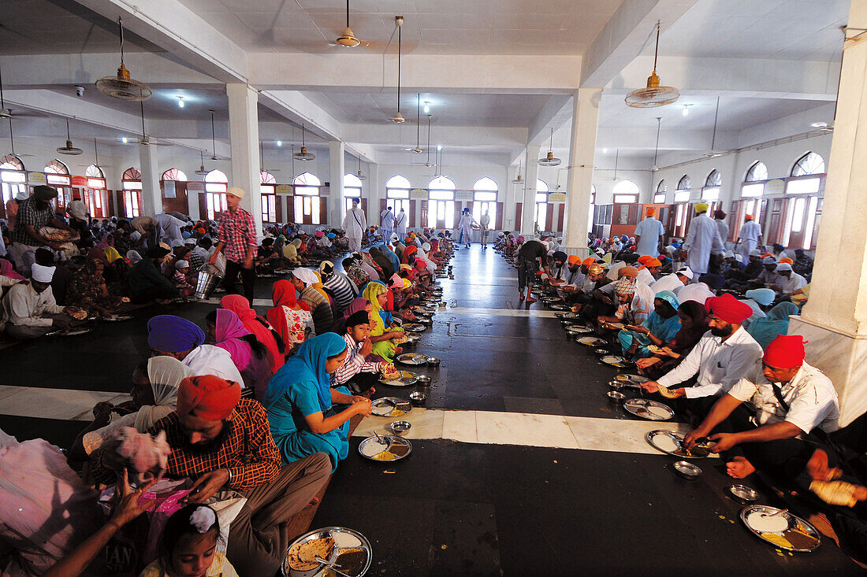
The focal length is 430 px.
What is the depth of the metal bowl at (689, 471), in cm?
236.5
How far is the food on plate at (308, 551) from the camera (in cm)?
172.7
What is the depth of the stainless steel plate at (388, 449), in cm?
250.8
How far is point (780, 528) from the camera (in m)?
1.91
